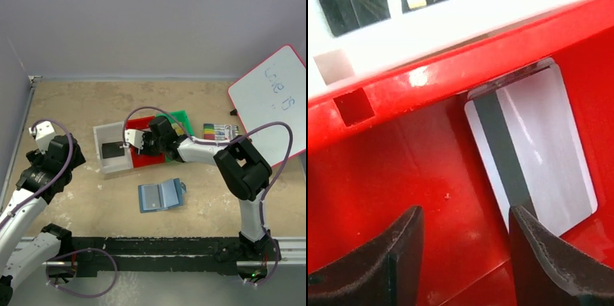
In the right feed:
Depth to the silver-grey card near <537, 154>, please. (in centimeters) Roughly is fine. 18 cm
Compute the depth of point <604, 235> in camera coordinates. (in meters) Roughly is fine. 0.18 m
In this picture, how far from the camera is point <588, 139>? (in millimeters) 191 mm
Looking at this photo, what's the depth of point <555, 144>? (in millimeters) 189 mm
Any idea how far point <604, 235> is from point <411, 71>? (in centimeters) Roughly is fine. 15 cm
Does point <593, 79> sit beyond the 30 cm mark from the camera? no
